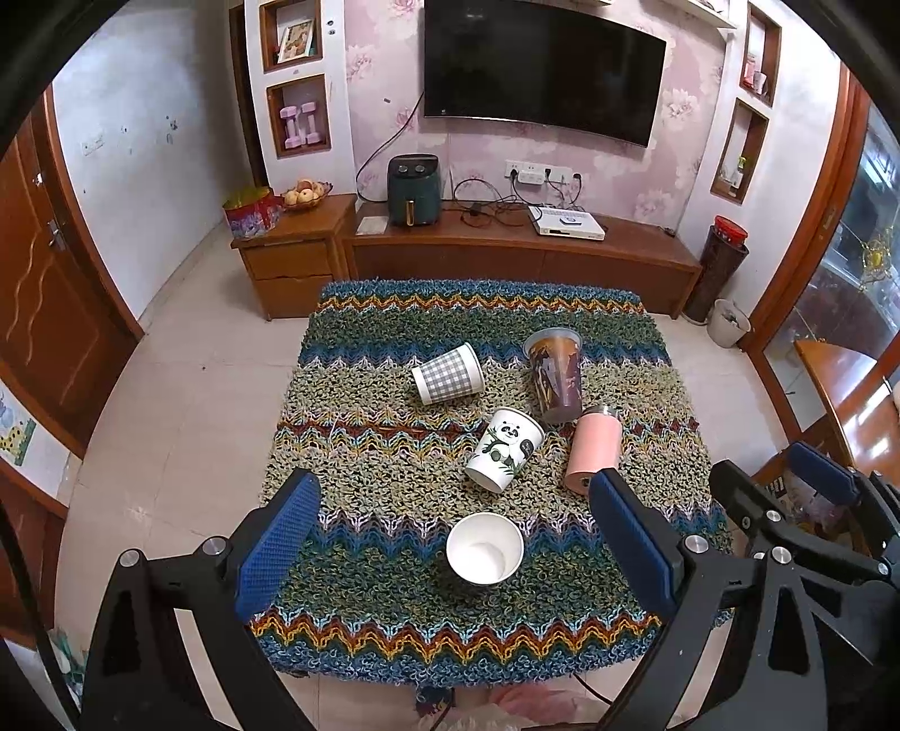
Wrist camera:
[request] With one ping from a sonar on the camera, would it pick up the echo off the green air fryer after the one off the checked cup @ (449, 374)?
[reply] yes
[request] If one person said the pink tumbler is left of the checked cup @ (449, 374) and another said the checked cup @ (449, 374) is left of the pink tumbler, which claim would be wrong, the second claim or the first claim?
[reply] the first claim
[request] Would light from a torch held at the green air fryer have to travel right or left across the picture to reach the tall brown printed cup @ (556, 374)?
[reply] right
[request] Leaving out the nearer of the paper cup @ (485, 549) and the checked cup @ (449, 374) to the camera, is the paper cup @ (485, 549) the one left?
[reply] no
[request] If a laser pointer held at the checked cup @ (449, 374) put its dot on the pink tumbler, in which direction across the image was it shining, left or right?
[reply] right
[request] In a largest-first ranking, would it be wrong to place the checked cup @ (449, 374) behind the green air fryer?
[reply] no
